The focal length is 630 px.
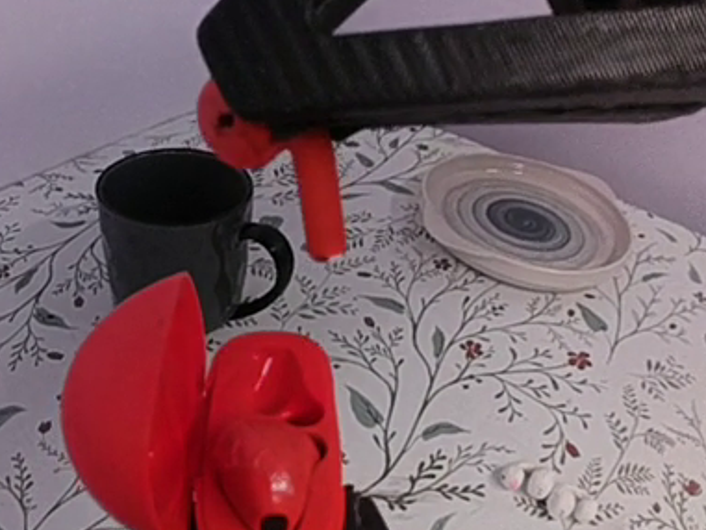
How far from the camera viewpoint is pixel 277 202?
1.669 ft

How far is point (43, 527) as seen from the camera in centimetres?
25.2

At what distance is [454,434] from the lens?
1.119 feet

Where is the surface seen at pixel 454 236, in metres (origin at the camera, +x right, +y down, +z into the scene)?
(0.077, -0.021, 0.477)

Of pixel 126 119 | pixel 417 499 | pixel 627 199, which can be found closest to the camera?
pixel 417 499

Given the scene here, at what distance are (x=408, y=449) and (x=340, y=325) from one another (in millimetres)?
101

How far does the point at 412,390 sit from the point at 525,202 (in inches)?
9.88

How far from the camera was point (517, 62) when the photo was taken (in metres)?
0.074

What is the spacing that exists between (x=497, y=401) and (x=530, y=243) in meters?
0.169

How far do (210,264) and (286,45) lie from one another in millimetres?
268

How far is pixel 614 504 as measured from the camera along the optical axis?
31.0 centimetres

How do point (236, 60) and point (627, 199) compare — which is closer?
point (236, 60)

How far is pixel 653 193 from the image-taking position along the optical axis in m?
0.622

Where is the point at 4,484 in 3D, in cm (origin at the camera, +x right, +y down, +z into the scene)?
(-16.5, 11.2, 26.4)

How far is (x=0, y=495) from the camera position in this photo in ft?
0.850

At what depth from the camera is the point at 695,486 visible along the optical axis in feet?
1.059

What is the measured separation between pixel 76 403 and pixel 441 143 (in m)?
0.601

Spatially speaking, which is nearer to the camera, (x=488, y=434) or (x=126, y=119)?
(x=488, y=434)

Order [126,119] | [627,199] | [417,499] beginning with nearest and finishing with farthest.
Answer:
[417,499]
[126,119]
[627,199]

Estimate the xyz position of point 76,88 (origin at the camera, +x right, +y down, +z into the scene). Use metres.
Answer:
(-0.238, -0.152, 0.495)

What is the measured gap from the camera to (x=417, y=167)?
1.956ft

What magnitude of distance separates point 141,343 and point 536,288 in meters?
0.402

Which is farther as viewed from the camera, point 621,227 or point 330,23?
point 621,227
